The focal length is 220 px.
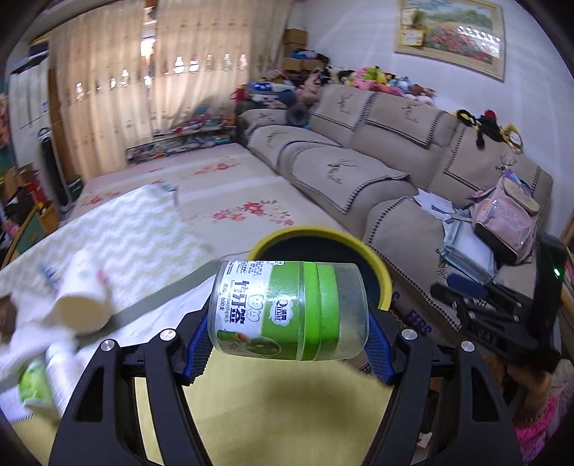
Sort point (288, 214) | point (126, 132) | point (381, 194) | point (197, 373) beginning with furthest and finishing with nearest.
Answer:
point (126, 132)
point (288, 214)
point (381, 194)
point (197, 373)

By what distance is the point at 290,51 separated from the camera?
6.794 feet

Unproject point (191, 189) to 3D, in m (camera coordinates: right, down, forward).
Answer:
(-0.673, -0.334, 1.455)

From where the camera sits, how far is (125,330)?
7.09 inches

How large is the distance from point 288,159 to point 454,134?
3.876 feet

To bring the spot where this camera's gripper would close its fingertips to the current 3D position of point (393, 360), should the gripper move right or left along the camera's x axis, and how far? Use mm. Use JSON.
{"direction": "right", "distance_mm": 38}

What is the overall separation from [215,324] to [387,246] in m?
0.958

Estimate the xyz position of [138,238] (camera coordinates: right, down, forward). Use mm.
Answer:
(-225, 3, 286)

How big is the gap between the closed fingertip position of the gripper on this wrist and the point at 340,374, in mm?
121

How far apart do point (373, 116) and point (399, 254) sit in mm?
1197

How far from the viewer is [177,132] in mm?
2076

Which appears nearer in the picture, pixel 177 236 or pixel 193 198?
pixel 177 236

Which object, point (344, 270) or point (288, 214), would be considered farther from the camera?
point (288, 214)

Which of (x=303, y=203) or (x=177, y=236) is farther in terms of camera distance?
(x=303, y=203)

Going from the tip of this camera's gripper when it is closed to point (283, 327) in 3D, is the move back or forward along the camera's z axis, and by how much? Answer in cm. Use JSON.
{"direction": "back", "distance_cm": 4.6}

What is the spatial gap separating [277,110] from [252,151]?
0.500m

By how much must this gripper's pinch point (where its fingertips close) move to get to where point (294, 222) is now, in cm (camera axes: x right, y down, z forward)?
(5.0, -11.0, 109.8)

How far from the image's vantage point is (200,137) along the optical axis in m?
2.160

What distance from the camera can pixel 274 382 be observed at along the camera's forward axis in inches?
6.65

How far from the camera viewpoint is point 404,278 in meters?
0.851

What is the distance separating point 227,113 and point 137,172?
1.347 meters

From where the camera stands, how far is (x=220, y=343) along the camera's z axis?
0.282ft

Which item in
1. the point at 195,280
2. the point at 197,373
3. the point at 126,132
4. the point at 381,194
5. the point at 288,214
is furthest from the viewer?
the point at 126,132

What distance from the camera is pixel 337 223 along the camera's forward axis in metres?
1.233

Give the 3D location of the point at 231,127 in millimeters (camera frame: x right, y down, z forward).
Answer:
(-629, -1265, 2299)

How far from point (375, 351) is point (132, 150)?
8.868ft

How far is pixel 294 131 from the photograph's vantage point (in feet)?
5.533
